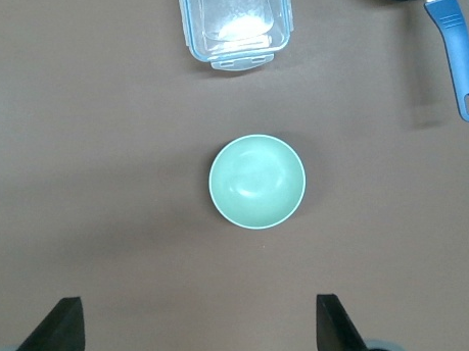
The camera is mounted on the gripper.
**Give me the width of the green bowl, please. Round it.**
14cm

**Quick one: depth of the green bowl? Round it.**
60cm

